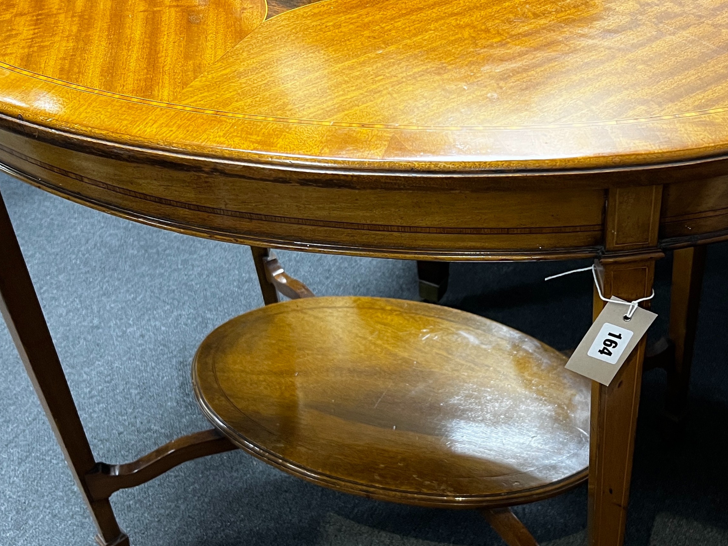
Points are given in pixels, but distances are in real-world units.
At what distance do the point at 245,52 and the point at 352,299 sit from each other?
0.71 metres

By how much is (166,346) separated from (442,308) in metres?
0.54

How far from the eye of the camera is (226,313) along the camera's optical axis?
1.69 meters

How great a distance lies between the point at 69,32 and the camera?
799mm

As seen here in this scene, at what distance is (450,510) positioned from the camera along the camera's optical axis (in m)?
1.23

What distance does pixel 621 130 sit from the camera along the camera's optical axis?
0.61m

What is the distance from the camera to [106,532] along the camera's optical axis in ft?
3.93

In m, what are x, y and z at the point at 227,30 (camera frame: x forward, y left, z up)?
(0.80, 0.12, 0.22)

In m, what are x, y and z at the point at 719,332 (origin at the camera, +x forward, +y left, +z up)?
(1.52, -0.62, -0.11)

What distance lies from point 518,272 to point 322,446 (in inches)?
28.9

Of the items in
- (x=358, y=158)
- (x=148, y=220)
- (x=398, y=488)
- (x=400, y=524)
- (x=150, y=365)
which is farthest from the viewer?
(x=150, y=365)

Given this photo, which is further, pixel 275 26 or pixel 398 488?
pixel 398 488

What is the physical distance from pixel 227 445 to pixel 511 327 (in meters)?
0.52

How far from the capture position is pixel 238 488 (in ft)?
4.38

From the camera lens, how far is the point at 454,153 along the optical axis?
59cm

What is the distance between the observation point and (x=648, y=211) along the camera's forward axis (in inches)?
24.3

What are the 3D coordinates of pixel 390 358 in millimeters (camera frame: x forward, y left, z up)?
(1283, -39, -122)

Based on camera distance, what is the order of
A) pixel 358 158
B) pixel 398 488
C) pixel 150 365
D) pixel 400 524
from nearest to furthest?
pixel 358 158
pixel 398 488
pixel 400 524
pixel 150 365

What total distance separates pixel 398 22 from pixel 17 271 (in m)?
0.52

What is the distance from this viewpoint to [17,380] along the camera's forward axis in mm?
1553

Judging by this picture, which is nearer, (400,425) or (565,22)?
(565,22)

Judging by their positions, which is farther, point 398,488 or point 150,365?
point 150,365

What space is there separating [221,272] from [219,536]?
66cm
